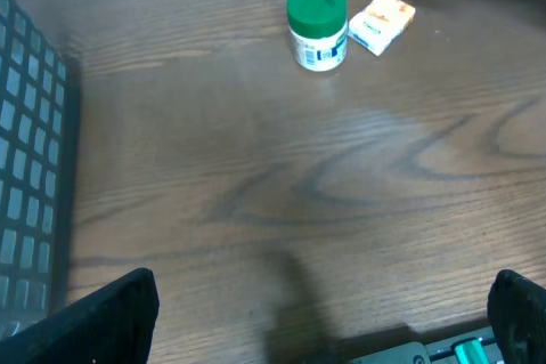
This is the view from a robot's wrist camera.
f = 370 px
left or right: which way should the orange box at [382, 22] move to be centred horizontally in the shot? -> left
is the orange box at [382, 22] less than 40 millimetres across -> no
